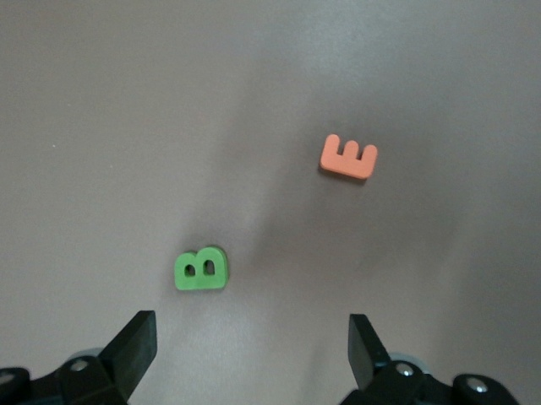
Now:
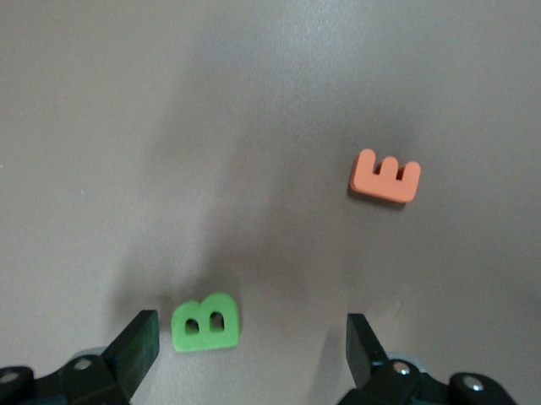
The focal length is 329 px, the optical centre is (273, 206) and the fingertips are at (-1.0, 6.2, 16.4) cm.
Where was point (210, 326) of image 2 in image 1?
[203, 270]
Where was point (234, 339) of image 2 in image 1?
[222, 282]
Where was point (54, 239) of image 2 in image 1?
[90, 201]
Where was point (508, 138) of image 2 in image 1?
[458, 127]
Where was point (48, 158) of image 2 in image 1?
[87, 139]
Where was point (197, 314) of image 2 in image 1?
[194, 261]
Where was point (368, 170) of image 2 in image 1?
[333, 152]
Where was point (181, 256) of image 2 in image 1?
[183, 218]
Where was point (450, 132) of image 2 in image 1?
[408, 122]
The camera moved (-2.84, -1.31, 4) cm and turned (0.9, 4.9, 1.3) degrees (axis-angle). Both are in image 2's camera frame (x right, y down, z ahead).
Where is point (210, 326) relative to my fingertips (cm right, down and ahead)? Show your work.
Same point in image 1: (203, 270)
Lens distortion: small
Without the rotation = (203, 270) rotated by (-0.9, -4.9, -1.3) degrees = (174, 279)
Disparity in y = 279 - 326 = -47 px
Pixels from centre = 279 - 206 = 73 px
Depth = (focal length × move down - pixels from centre × move ahead) / disparity = (329 × (-1.31) - 73 × 4) / (-47) = (-430.99 - 292) / (-47) = -722.99 / (-47) = 15.4 cm
Right of the camera = (x - centre x) × depth / focal length = (210 - 273) × 15.4 / 329 = -2.9 cm
Down from the camera = (y - centre y) × depth / focal length = (326 - 206) × 15.4 / 329 = 5.6 cm
From the fingertips = (right, down, depth) - fingertips = (-2.9, 5.6, 15.4) - (-1.0, 6.2, 16.4) = (-1.9, -0.6, -1.0) cm
Between the fingers? yes
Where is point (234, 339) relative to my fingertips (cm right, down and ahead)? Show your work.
Same point in image 1: (222, 282)
Lens distortion: small
Without the rotation = (222, 282) rotated by (-0.9, -4.9, -1.3) degrees = (194, 290)
Disparity in y = 290 - 339 = -49 px
Pixels from centre = 290 - 206 = 84 px
Depth = (focal length × move down - pixels from centre × move ahead) / disparity = (329 × (-1.31) - 84 × 4) / (-49) = (-430.99 - 336) / (-49) = -766.99 / (-49) = 15.7 cm
Right of the camera = (x - centre x) × depth / focal length = (234 - 273) × 15.7 / 329 = -1.9 cm
Down from the camera = (y - centre y) × depth / focal length = (339 - 206) × 15.7 / 329 = 6.3 cm
From the fingertips = (right, down, depth) - fingertips = (-1.9, 6.3, 15.7) - (-1.0, 6.2, 16.4) = (-0.9, 0.1, -0.7) cm
Between the fingers? yes
